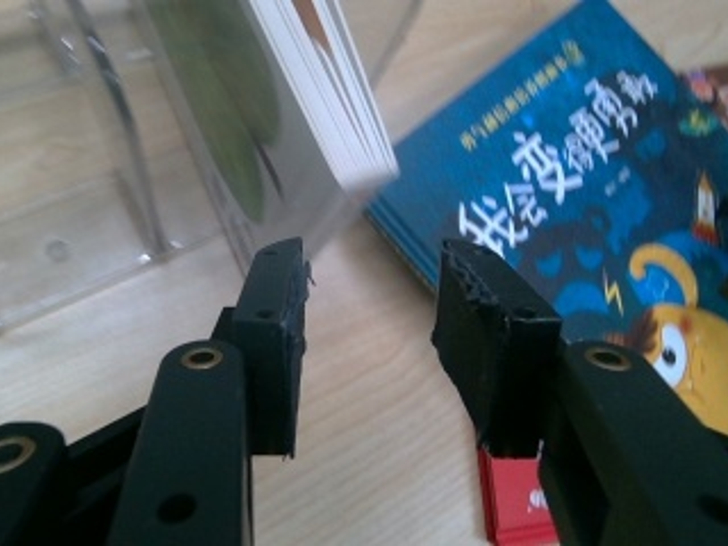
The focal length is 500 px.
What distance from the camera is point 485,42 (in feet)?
1.025

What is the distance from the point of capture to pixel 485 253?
0.102 m

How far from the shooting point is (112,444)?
0.211 ft

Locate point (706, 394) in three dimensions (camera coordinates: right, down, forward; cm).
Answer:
(16.9, 6.0, 25.8)

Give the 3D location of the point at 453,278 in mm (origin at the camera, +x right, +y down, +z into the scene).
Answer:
(17, 1, 97)

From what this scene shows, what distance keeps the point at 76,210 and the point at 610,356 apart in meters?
0.221

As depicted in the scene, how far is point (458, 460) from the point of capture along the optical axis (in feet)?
0.792

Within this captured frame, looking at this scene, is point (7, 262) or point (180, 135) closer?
point (7, 262)

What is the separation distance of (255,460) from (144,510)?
0.179 metres

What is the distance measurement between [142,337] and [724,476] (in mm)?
207

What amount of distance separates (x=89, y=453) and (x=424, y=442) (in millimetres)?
197

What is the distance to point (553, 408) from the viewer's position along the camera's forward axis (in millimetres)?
78

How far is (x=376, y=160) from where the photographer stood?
0.113 metres

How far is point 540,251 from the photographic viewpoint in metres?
0.249

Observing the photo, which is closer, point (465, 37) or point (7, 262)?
point (7, 262)

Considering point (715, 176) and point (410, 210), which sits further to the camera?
point (715, 176)

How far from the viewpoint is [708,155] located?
11.90 inches

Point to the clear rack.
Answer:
[71, 228]
